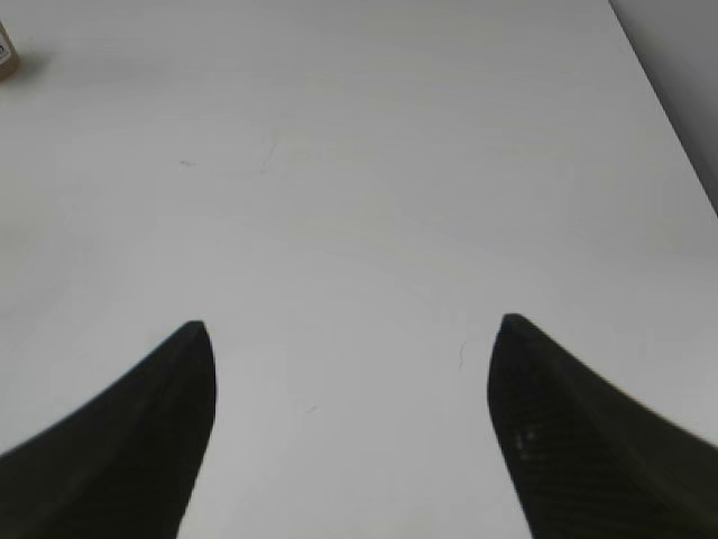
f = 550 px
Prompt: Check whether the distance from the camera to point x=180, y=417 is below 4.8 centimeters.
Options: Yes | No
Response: No

